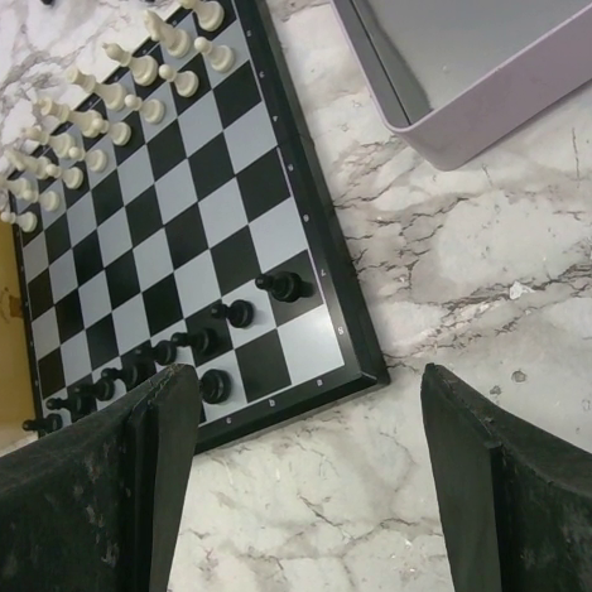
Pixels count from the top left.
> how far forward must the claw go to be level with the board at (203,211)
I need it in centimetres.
Around 17.4 centimetres to go.
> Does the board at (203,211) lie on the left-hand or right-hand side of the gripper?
Left, as far as I can tell.
